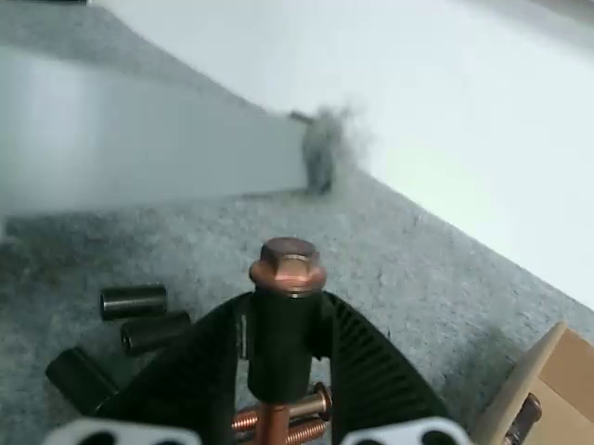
the copper bolt at column 288, row 266_width: 1.8 cm.
further back: the copper bolt at column 288, row 266 or the cardboard box at column 555, row 371: The cardboard box.
